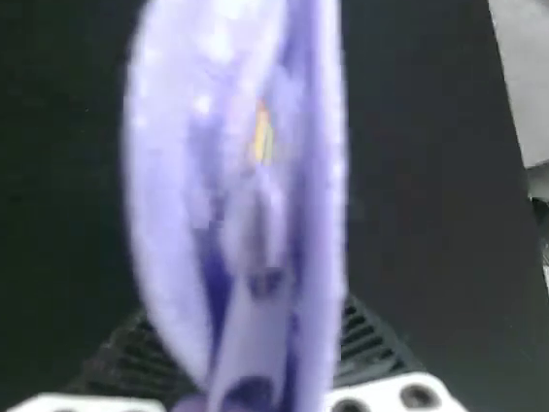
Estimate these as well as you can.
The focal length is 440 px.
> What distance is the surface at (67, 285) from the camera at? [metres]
0.227 meters, roughly.
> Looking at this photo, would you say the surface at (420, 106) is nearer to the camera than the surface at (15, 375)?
no
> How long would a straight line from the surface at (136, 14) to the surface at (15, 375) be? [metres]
They're about 0.192 meters apart.
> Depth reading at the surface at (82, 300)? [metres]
The surface at (82, 300) sits about 0.230 meters away.
